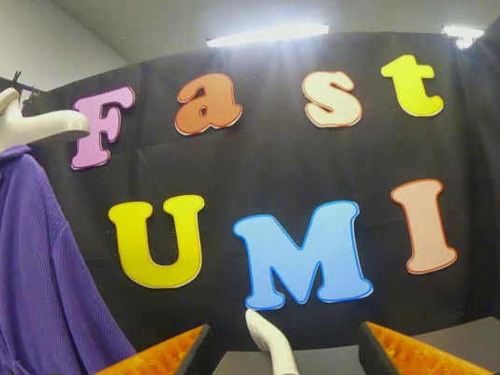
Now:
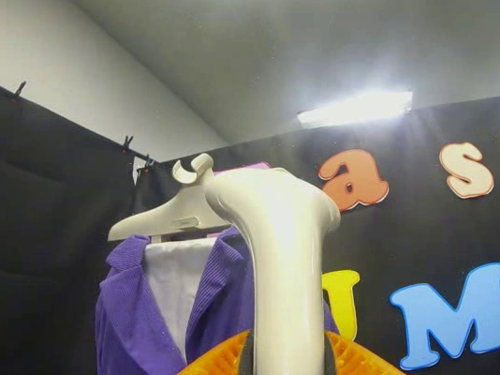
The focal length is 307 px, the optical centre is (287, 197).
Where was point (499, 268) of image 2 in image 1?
[350, 207]
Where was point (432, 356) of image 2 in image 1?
[276, 298]
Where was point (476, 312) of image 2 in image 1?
[322, 254]
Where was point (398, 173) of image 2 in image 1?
[255, 98]
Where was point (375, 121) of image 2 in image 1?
[243, 46]
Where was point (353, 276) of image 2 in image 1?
[198, 201]
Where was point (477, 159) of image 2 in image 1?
[346, 89]
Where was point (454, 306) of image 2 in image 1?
[299, 243]
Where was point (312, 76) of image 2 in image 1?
[225, 5]
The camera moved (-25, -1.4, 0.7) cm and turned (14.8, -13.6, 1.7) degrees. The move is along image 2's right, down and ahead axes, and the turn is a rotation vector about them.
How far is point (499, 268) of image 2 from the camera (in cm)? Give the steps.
Same point in image 1: (350, 207)
Lens distortion: too large to triangulate
Depth ~ 71.8 cm
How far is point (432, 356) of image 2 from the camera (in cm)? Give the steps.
Same point in image 1: (276, 298)
Lens distortion: too large to triangulate
Depth ~ 66.7 cm
